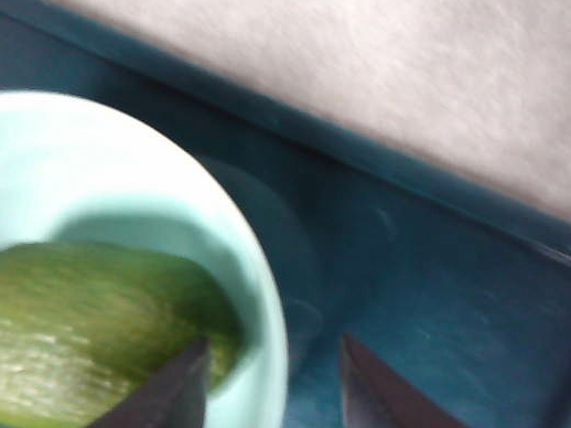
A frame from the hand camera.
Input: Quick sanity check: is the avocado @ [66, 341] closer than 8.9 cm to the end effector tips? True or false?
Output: true
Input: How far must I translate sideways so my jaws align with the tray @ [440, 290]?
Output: right 5.2 cm
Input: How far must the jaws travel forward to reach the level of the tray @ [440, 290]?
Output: 3.4 cm
